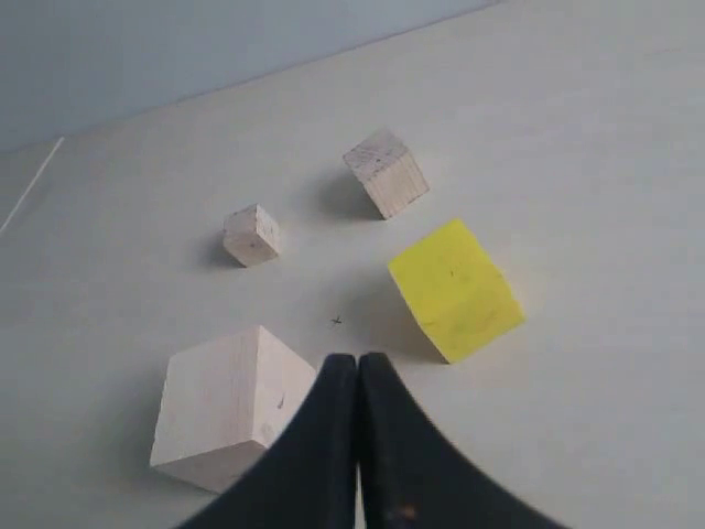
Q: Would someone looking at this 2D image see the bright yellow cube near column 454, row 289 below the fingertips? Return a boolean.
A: False
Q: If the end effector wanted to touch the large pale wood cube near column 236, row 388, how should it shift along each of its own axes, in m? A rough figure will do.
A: 0.07 m left / 0.14 m down / 0.20 m forward
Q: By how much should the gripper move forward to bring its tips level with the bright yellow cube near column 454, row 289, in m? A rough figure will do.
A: 0.21 m
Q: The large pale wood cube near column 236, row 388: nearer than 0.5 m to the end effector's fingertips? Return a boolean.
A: True
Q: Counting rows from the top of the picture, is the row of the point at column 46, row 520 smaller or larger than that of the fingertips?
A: Larger
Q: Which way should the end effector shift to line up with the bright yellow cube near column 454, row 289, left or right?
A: Right
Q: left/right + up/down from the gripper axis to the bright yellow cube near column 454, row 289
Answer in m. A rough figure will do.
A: 0.07 m right / 0.07 m down
